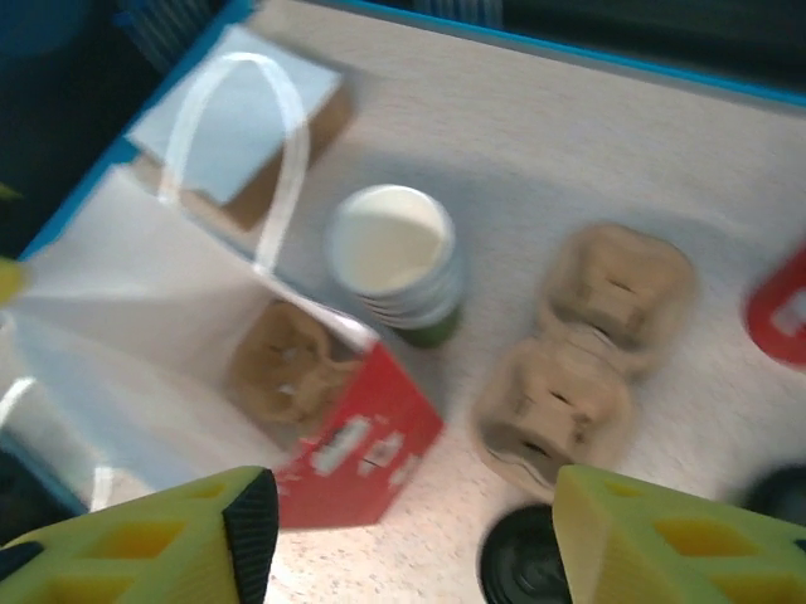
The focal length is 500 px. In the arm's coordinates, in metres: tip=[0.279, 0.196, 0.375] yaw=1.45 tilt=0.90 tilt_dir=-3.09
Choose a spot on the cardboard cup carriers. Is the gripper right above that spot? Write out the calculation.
Cardboard cup carriers: pixel (582, 365)
Spot straight below the gripper: (499, 515)
Error right in the picture ≈ 0.069 m
Error up in the picture ≈ 0.099 m
Picture right, in the arm's axes = (cos(yaw), sin(yaw)) = (cos(1.45), sin(1.45)) = (0.121, 0.993)
Picture up, in the arm's axes = (-sin(yaw), cos(yaw)) = (-0.993, 0.121)
Move = error right · picture right + error up · picture up = 0.069 · (0.121, 0.993) + 0.099 · (-0.993, 0.121) = (-0.090, 0.080) m
Goal = tip + move = (0.279, 0.196) + (-0.090, 0.080) = (0.189, 0.276) m
Distance to move = √((-0.090)² + 0.080²) = 0.120 m
Lined up (within 0.02 m)? 0.120 ≥ 0.02, so no
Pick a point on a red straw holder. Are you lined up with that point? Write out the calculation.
Red straw holder: pixel (782, 308)
Spot straight below the gripper: (499, 515)
Error right in the picture ≈ 0.225 m
Error up in the picture ≈ 0.142 m
Picture right, in the arm's axes = (cos(yaw), sin(yaw)) = (cos(1.45), sin(1.45)) = (0.121, 0.993)
Picture up, in the arm's axes = (-sin(yaw), cos(yaw)) = (-0.993, 0.121)
Move = error right · picture right + error up · picture up = 0.225 · (0.121, 0.993) + 0.142 · (-0.993, 0.121) = (-0.114, 0.241) m
Goal = tip + move = (0.279, 0.196) + (-0.114, 0.241) = (0.165, 0.437) m
Distance to move = √((-0.114)² + 0.241²) = 0.267 m
Lined up (within 0.02 m)? 0.267 ≥ 0.02, so no
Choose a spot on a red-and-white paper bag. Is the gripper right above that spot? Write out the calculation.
Red-and-white paper bag: pixel (175, 365)
Spot straight below the gripper: (499, 515)
Error right in the picture ≈ -0.246 m
Error up in the picture ≈ 0.113 m
Picture right, in the arm's axes = (cos(yaw), sin(yaw)) = (cos(1.45), sin(1.45)) = (0.121, 0.993)
Picture up, in the arm's axes = (-sin(yaw), cos(yaw)) = (-0.993, 0.121)
Move = error right · picture right + error up · picture up = -0.246 · (0.121, 0.993) + 0.113 · (-0.993, 0.121) = (-0.142, -0.231) m
Goal = tip + move = (0.279, 0.196) + (-0.142, -0.231) = (0.137, -0.035) m
Distance to move = √((-0.142)² + (-0.231)²) = 0.271 m
Lined up (within 0.02 m)? 0.271 ≥ 0.02, so no
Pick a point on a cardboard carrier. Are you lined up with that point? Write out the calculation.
Cardboard carrier: pixel (283, 365)
Spot straight below the gripper: (499, 515)
Error right in the picture ≈ -0.199 m
Error up in the picture ≈ 0.139 m
Picture right, in the arm's axes = (cos(yaw), sin(yaw)) = (cos(1.45), sin(1.45)) = (0.121, 0.993)
Picture up, in the arm's axes = (-sin(yaw), cos(yaw)) = (-0.993, 0.121)
Move = error right · picture right + error up · picture up = -0.199 · (0.121, 0.993) + 0.139 · (-0.993, 0.121) = (-0.162, -0.181) m
Goal = tip + move = (0.279, 0.196) + (-0.162, -0.181) = (0.117, 0.015) m
Distance to move = √((-0.162)² + (-0.181)²) = 0.243 m
Lined up (within 0.02 m)? 0.243 ≥ 0.02, so no
